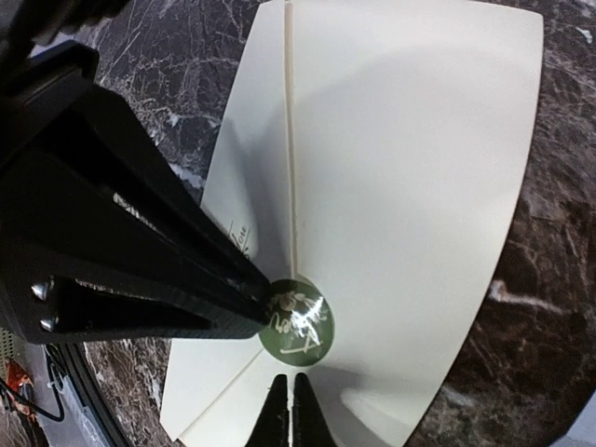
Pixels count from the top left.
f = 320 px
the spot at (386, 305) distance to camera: 87 mm
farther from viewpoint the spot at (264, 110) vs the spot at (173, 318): the spot at (264, 110)
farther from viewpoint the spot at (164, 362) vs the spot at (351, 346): the spot at (164, 362)
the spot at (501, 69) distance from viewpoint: 68 mm
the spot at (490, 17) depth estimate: 68 mm
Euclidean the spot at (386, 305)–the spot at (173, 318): 62 mm
